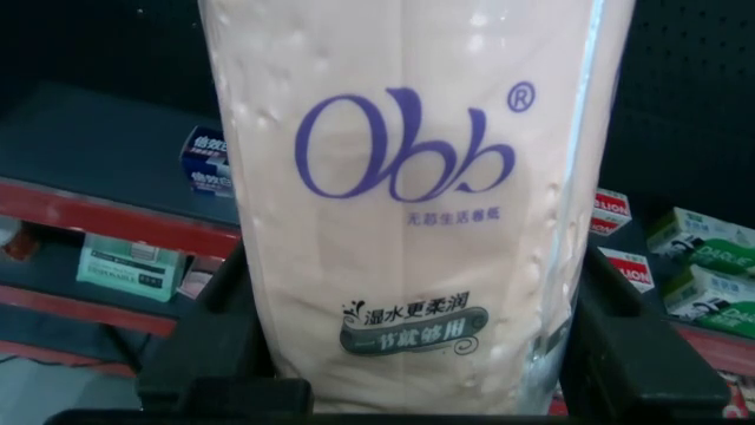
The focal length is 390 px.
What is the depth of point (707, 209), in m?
0.55
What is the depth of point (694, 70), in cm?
47.7
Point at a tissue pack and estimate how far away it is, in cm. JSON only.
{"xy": [401, 177], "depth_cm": 6.0}
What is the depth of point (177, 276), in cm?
74.6
